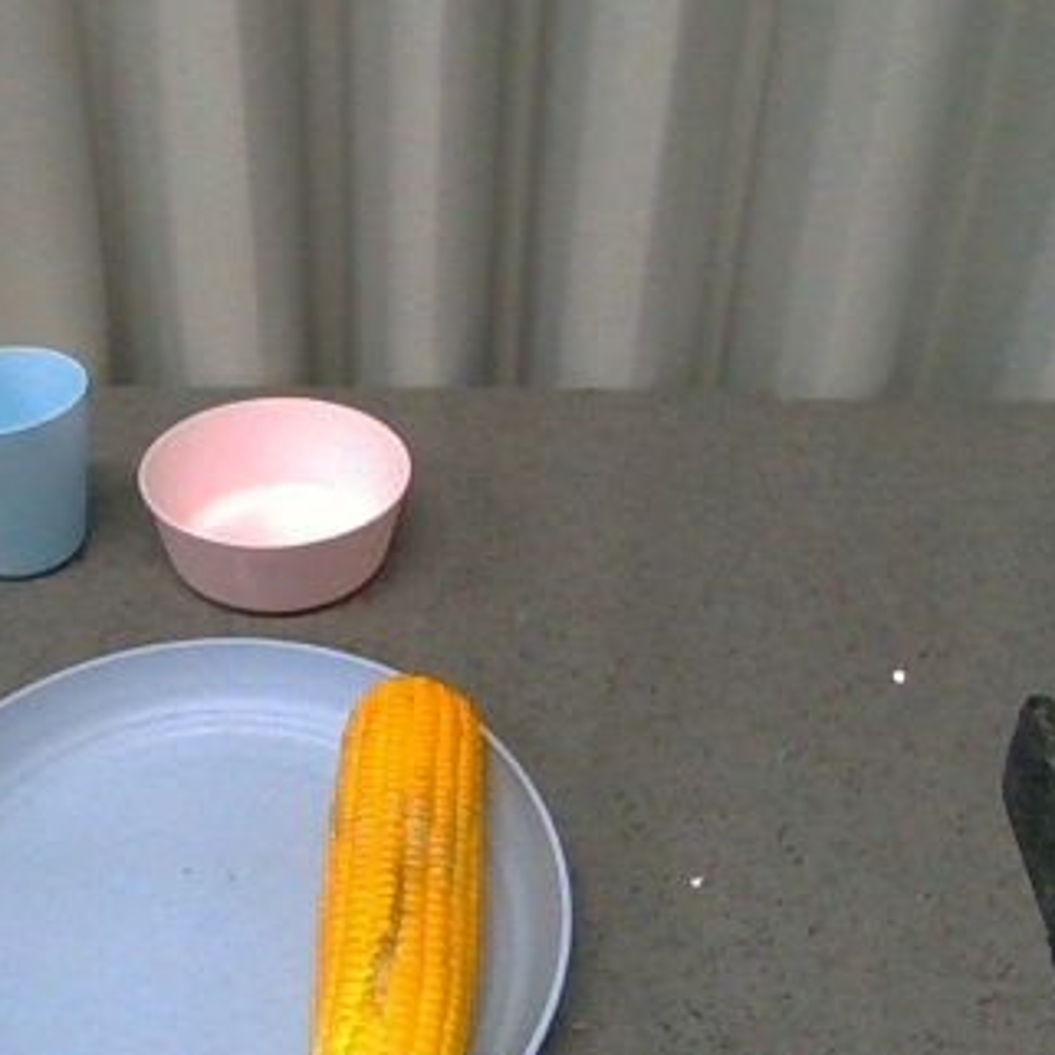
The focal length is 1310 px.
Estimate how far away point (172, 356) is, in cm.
75.8
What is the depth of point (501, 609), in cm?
57.0
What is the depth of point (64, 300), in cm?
73.5
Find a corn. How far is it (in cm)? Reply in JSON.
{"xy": [396, 964], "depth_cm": 35.9}
